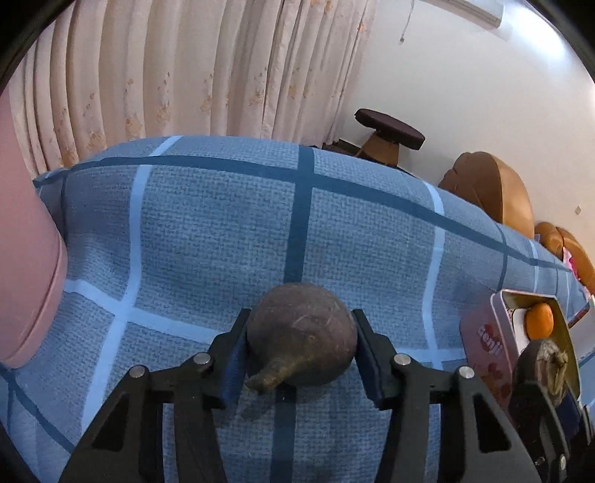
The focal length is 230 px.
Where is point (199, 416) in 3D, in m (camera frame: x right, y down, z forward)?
(-0.028, 0.045, 0.047)

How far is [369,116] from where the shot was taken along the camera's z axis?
1485mm

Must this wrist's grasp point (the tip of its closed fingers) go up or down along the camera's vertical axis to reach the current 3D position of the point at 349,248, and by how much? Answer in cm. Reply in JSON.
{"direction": "up", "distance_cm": 4.0}

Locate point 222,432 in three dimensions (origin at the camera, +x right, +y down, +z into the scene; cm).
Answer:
(-3.8, 8.6, 8.2)

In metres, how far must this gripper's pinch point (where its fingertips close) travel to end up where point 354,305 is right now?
0.034

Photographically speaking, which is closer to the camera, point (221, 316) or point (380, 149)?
point (221, 316)

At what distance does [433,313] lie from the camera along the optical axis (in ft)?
0.489

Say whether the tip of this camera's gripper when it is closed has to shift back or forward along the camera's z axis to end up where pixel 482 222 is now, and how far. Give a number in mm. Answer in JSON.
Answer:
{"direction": "forward", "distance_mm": 29}

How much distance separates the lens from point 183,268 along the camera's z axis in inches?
4.76

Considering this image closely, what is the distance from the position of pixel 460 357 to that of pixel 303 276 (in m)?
0.140

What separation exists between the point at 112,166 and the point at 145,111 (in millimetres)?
749

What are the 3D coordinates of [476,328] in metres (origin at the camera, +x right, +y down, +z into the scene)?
(0.139, 0.057, 0.133)

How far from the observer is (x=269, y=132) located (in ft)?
3.922

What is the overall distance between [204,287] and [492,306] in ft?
0.654

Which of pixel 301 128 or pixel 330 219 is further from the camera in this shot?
pixel 301 128

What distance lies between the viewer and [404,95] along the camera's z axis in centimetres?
164.6

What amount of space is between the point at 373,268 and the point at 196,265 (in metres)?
0.107

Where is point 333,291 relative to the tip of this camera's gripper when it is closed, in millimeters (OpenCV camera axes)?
(20, -14, 4)

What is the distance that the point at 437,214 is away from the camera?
146 millimetres

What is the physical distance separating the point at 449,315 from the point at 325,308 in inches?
5.18

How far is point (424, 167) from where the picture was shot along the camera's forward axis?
6.665 feet

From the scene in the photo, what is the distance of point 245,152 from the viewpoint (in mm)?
134

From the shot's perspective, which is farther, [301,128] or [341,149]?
[341,149]

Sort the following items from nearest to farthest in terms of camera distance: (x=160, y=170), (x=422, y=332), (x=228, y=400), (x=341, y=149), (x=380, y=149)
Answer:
(x=228, y=400) → (x=160, y=170) → (x=422, y=332) → (x=380, y=149) → (x=341, y=149)

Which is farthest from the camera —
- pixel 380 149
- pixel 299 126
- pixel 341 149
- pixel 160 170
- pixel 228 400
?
pixel 341 149

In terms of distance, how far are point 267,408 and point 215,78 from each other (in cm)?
107.5

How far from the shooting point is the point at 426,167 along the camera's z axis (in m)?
2.018
